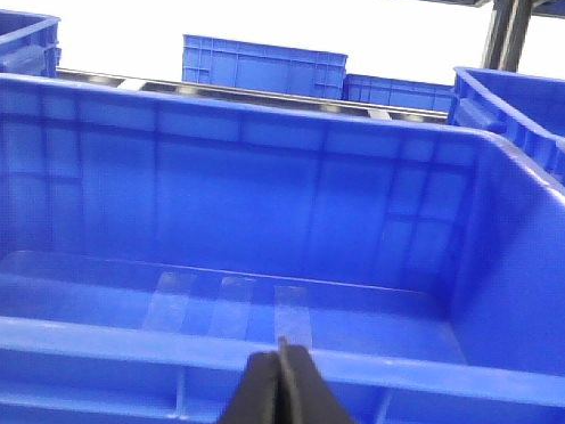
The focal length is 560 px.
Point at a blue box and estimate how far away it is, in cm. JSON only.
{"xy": [230, 63], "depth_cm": 145.9}
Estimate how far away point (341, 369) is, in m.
0.185
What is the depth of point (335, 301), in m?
0.505
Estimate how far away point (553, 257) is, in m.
0.345
